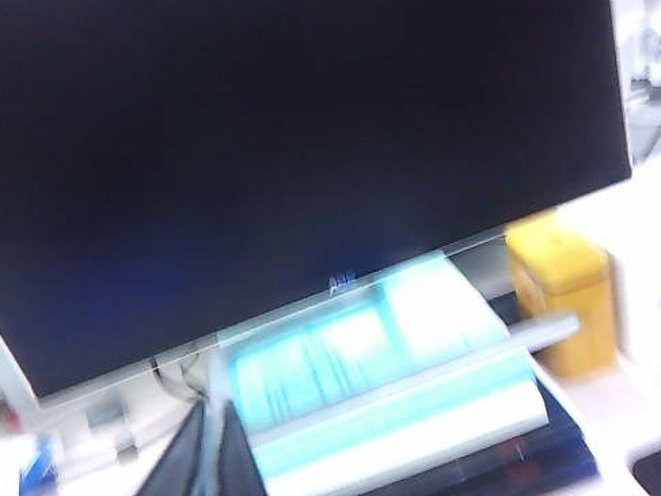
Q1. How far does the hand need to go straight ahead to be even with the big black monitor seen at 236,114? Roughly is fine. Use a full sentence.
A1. For the fingertips to be even with the big black monitor seen at 236,114, the arm must advance 34 cm.

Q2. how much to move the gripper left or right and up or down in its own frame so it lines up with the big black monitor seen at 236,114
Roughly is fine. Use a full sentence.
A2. To line the gripper up with the big black monitor seen at 236,114 in its own frame, it should move 2 cm left and 12 cm down.

